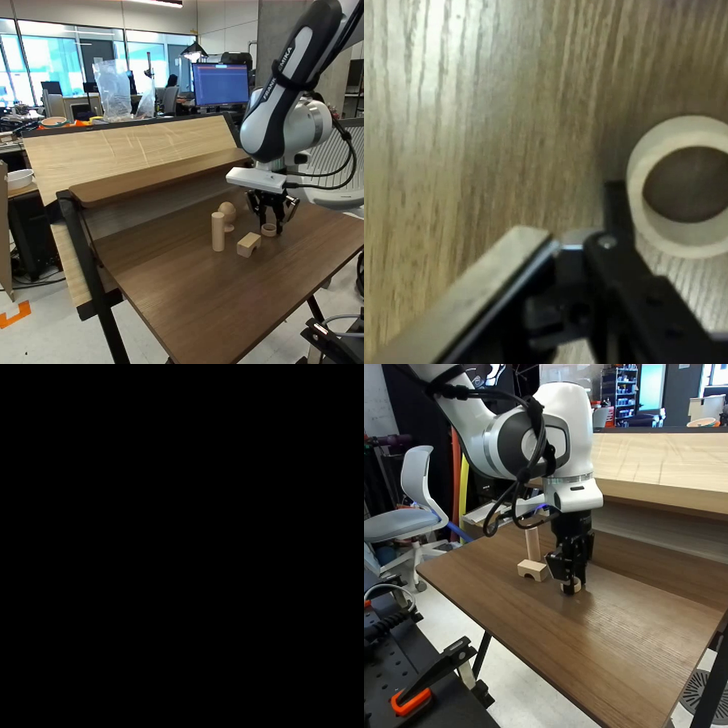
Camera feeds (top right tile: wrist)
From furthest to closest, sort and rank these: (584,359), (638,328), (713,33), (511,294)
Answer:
1. (584,359)
2. (713,33)
3. (511,294)
4. (638,328)

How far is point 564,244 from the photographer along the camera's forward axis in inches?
5.16

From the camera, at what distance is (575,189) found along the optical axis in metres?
0.172

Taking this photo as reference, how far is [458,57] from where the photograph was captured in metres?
0.159

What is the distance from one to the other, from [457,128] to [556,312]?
0.248ft

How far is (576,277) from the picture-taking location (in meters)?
0.123

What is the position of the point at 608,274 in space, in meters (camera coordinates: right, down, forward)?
(0.013, 0.019, 0.108)

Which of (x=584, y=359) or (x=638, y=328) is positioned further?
(x=584, y=359)

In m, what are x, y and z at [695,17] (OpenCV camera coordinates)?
(0.042, -0.046, 0.144)

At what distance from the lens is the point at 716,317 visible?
18.6 cm

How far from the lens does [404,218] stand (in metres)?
0.186

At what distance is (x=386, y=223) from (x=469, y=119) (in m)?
0.049

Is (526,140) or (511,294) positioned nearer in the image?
(511,294)

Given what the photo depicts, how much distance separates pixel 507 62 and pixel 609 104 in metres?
0.032

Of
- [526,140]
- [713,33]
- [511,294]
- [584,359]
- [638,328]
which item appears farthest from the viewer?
[584,359]

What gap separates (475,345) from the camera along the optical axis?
95mm

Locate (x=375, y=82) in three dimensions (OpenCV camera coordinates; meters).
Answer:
(-0.051, -0.030, 0.167)

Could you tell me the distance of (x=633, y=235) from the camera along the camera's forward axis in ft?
0.432

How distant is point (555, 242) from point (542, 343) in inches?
0.89

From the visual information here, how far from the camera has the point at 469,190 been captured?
0.585 feet

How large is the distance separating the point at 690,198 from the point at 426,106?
3.43 inches

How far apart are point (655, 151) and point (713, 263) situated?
5.3cm

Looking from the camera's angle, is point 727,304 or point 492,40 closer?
point 492,40
